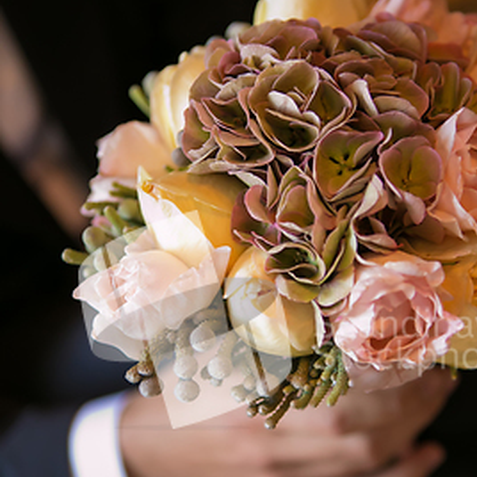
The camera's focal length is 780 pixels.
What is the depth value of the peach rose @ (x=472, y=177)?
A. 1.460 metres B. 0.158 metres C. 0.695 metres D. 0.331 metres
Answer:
D
